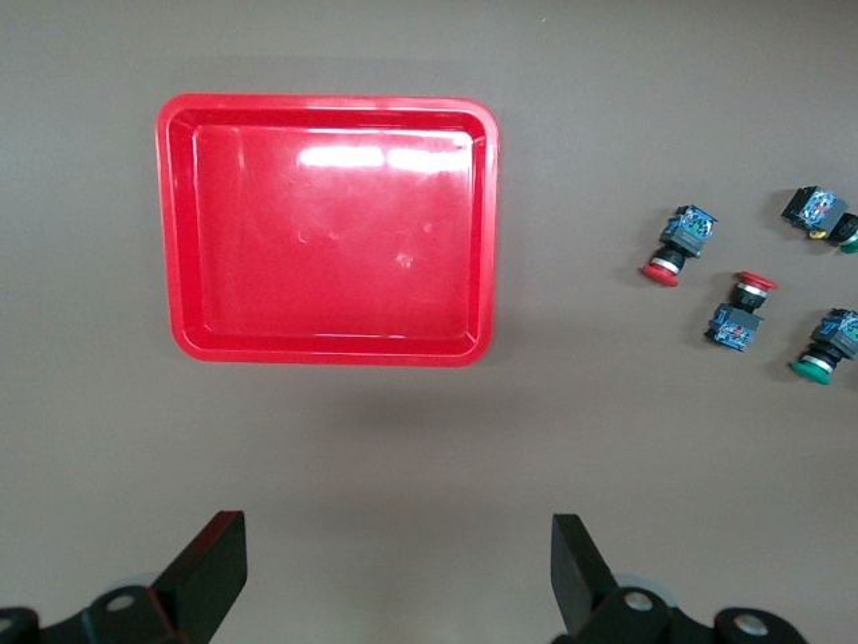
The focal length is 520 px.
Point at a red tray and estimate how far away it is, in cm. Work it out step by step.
Location: (329, 220)
Opposite edges: (164, 226), (494, 233)
Size in pixels = √((494 - 164)² + (233 - 226)²) = 330 px
Real size ≈ 32.9 cm
Distance from the camera = focal length · real size / size in pixels = 520 · 32.9 / 330 = 51.8 cm
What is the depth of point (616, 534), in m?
0.610
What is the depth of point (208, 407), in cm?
58.2
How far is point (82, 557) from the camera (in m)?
0.622
